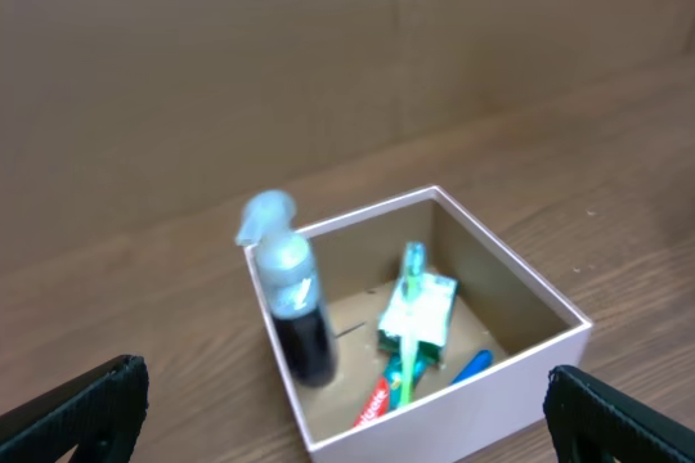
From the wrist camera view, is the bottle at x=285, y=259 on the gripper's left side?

yes

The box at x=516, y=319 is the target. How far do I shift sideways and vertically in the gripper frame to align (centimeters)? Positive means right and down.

14.0, 13.9

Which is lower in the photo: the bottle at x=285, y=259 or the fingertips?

the fingertips

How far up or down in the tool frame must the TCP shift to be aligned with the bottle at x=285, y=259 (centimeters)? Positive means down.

7.5

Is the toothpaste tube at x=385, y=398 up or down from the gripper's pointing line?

down

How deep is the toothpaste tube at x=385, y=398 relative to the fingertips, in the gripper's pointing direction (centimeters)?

15.7

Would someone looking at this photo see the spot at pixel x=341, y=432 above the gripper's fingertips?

no

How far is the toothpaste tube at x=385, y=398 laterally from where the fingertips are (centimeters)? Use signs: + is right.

3.1

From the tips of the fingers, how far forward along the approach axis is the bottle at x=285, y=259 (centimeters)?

18.7

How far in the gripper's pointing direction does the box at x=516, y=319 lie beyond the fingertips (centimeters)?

20.2

